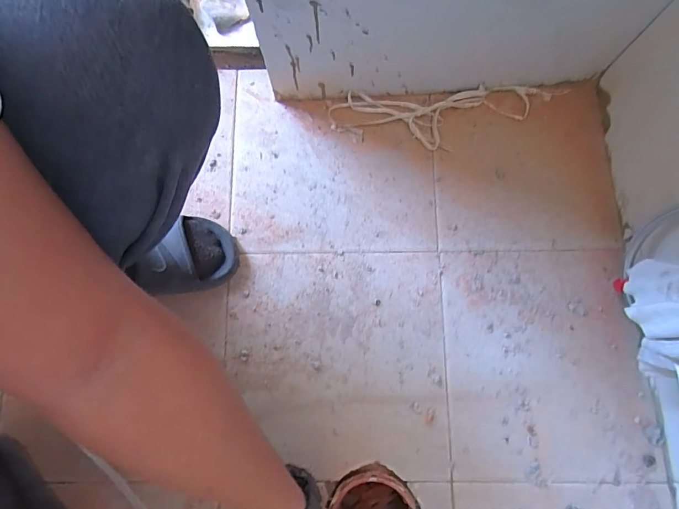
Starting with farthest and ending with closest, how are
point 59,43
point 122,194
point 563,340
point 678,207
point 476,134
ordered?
point 476,134
point 563,340
point 678,207
point 122,194
point 59,43

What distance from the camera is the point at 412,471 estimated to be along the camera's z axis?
519 millimetres

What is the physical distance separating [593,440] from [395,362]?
0.895ft

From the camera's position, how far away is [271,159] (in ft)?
2.020

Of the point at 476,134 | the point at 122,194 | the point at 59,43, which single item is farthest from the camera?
the point at 476,134

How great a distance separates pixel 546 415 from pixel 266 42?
61.2 centimetres

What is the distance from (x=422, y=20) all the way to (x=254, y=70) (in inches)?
11.61

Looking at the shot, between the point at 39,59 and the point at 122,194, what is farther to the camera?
the point at 122,194

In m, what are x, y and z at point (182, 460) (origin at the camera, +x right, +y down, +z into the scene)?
(-0.108, 0.142, 0.275)

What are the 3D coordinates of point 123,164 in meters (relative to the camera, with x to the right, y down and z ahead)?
(-0.112, -0.047, 0.208)

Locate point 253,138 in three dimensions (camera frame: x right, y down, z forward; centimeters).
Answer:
(-13.6, -18.3, 62.5)

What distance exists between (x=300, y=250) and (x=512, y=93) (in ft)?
1.346

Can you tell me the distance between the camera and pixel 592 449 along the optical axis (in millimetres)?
517

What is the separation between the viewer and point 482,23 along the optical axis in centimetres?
48.8

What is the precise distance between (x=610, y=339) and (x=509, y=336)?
0.139 meters

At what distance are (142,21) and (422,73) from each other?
477mm

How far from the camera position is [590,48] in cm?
54.3

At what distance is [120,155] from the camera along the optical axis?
0.203 meters

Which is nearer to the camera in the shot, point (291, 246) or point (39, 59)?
point (39, 59)

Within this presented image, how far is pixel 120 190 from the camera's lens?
0.216m

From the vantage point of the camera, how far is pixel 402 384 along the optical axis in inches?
21.10

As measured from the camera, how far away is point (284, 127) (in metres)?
0.627
